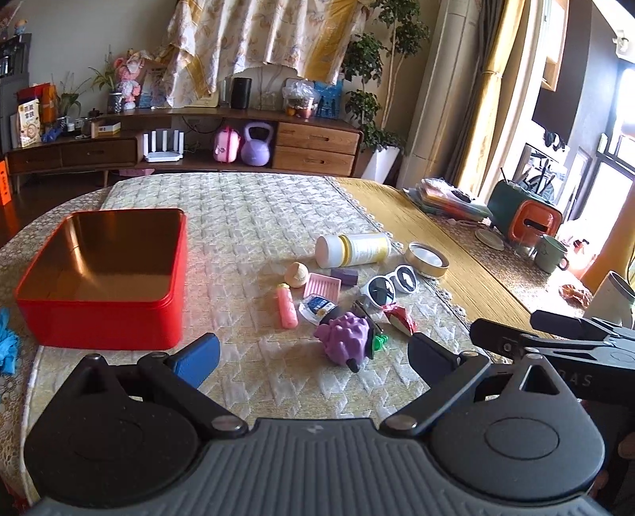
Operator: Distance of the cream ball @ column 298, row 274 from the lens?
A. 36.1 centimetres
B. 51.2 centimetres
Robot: A.
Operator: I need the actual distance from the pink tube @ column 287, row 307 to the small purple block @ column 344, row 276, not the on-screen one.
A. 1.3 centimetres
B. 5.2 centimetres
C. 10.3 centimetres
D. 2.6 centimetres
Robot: C.
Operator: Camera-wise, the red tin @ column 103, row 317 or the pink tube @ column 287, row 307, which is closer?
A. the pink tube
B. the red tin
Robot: B.
